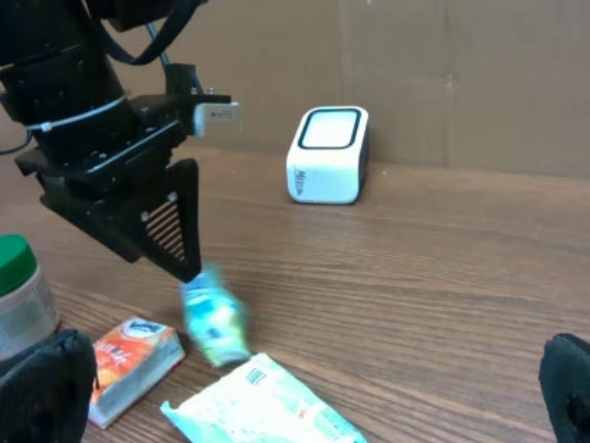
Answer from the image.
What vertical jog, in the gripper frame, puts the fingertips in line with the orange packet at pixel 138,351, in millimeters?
down by 175
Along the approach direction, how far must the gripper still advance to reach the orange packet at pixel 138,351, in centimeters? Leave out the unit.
17.9
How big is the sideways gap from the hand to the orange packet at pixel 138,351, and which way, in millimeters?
left by 131
